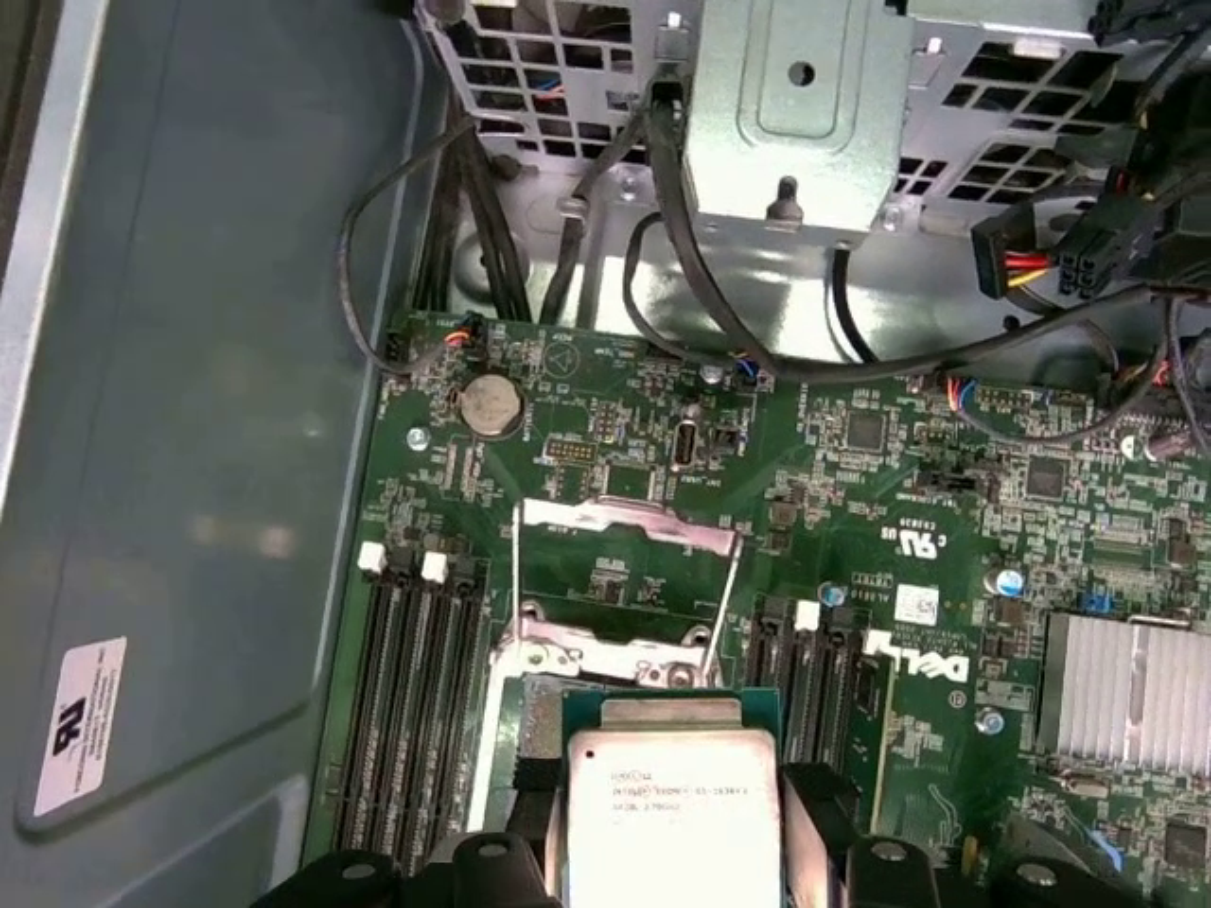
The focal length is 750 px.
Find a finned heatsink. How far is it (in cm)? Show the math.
Position in the image: (1126, 691)
Edge pixels: (1121, 763), (1141, 624)
Apparent size = sqrt((1141 - 1121)^2 + (763 - 624)^2) = 140 px
True size: about 4.2 cm
Distance from the camera = focal length * true size / apparent size = 750 * 4.2 / 140 = 22.5 cm
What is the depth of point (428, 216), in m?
0.28
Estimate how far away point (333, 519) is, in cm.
24.1
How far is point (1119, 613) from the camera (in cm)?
23.2
